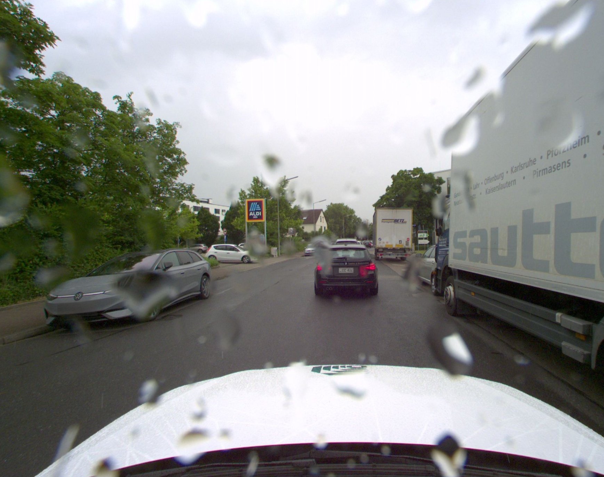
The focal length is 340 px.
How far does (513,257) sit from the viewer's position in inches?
149

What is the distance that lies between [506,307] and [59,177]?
1358 cm

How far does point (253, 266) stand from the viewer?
24014 millimetres

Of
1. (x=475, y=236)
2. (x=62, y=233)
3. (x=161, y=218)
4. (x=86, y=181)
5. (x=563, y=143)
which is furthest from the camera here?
(x=161, y=218)

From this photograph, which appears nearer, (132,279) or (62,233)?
(132,279)

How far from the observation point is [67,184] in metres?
12.5

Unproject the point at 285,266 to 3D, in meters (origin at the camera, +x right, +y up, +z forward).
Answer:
(-0.94, -1.82, 22.54)

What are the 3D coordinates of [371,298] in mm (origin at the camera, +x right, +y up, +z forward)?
(1828, -1518, 8541)

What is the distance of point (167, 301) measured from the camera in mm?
8290

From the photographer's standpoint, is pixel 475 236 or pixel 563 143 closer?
pixel 563 143

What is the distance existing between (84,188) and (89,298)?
7455mm

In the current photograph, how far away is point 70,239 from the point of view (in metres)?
11.5

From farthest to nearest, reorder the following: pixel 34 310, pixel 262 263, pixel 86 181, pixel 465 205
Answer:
1. pixel 262 263
2. pixel 86 181
3. pixel 34 310
4. pixel 465 205

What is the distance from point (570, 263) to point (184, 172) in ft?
69.1

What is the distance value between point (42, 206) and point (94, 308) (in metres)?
6.50

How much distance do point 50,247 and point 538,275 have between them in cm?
1219

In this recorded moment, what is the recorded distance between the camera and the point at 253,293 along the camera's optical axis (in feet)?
34.5

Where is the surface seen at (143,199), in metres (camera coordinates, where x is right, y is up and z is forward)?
(-6.51, 1.58, 14.81)

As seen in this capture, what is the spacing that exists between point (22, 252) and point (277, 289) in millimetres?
7118

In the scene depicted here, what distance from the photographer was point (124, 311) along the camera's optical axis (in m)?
6.93

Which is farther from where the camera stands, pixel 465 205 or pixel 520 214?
pixel 465 205

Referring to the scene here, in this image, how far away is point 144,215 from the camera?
1617 centimetres

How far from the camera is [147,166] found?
1399 cm
